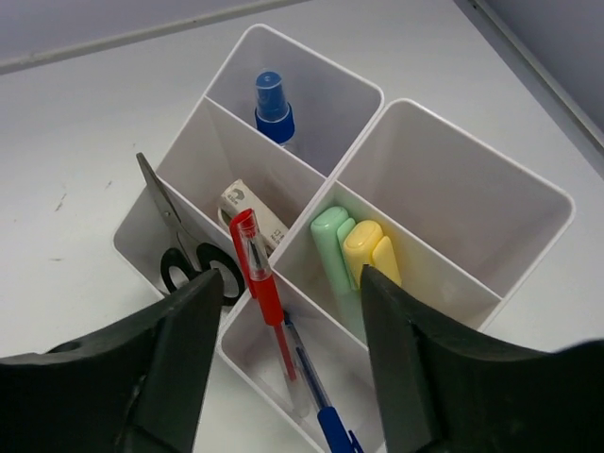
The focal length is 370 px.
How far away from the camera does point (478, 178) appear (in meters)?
0.181

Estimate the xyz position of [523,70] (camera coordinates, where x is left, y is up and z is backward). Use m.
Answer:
(-0.236, 0.171, -0.396)

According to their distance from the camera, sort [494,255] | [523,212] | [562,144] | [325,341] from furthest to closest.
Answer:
[562,144]
[325,341]
[494,255]
[523,212]

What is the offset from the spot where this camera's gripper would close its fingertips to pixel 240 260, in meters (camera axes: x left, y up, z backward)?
(0.025, 0.005, -0.028)

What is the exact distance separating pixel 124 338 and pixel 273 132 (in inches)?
6.18

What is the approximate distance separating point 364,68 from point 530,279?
253 mm

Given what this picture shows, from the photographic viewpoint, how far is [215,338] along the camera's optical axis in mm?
144

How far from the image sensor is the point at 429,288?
0.189 meters

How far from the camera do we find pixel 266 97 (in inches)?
7.80

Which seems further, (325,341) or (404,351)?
(325,341)

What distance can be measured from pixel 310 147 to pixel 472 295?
5.19 inches

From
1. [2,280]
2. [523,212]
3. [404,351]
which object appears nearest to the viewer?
[404,351]

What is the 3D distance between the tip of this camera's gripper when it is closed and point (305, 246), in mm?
53

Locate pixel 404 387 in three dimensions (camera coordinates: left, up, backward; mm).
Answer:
(-24, -38, -89)

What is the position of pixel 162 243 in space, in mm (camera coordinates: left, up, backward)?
(94, -10, -249)

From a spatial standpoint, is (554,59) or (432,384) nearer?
(432,384)

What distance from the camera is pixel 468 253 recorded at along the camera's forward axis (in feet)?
0.721

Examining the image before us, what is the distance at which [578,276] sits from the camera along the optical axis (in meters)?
0.277

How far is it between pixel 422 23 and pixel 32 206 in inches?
17.02

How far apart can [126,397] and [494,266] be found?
182mm

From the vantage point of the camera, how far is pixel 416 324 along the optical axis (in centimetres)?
8.9

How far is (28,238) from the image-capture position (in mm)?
304

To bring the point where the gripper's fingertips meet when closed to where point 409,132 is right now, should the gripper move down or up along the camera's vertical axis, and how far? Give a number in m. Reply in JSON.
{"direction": "up", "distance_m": 0.069}

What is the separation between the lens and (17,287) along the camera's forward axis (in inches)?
11.25

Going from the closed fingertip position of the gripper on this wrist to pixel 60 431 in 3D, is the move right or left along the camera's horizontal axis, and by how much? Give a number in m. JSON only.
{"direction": "left", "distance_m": 0.033}

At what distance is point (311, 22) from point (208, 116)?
0.263 m

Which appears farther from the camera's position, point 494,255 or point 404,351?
point 494,255
